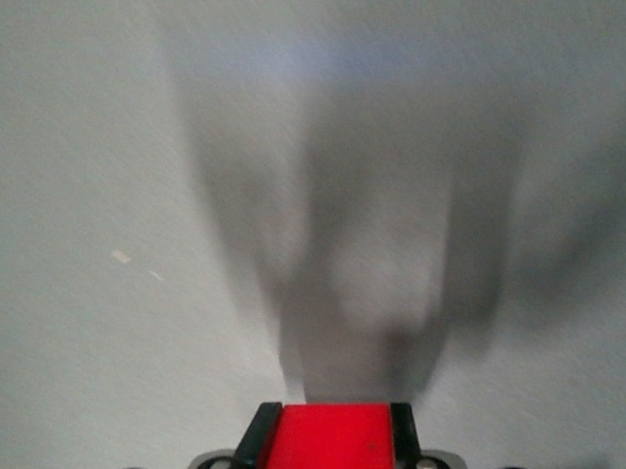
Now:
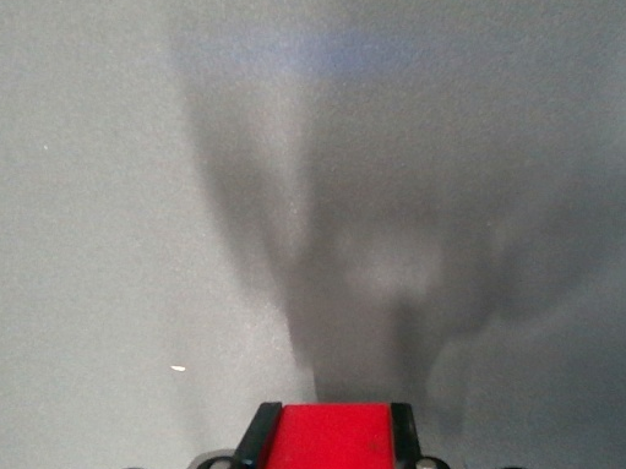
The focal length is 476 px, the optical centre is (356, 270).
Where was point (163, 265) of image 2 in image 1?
hidden
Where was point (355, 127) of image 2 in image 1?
[553, 369]
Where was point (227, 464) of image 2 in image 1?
on the gripper
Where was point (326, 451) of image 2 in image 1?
moved
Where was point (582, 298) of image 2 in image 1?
out of view
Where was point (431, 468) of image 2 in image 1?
on the gripper
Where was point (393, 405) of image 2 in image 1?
on the gripper
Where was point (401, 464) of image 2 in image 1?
on the gripper
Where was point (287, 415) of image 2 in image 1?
on the gripper
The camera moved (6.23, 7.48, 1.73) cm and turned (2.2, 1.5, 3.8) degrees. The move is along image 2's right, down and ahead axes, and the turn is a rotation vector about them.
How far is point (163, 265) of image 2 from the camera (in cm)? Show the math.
Match in image 1: hidden, so can't triangulate
Depth ~ 15.8 cm
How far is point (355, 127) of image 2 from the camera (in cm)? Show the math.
Match in image 1: (553, 369)
Lens distortion: small
With the camera's turn undone = (553, 369) rotated by (-2.2, -1.5, -3.8) degrees = (547, 374)
Disparity in y = 374 - 127 = 247 px
Pixels from centre = 374 - 270 = 104 px
Depth = (focal length * move down - pixels from centre * move ahead) / disparity = (476 * 7.48 - 104 * 1.73) / 247 = (3560.48 - 179.92) / 247 = 3380.56 / 247 = 13.7 cm
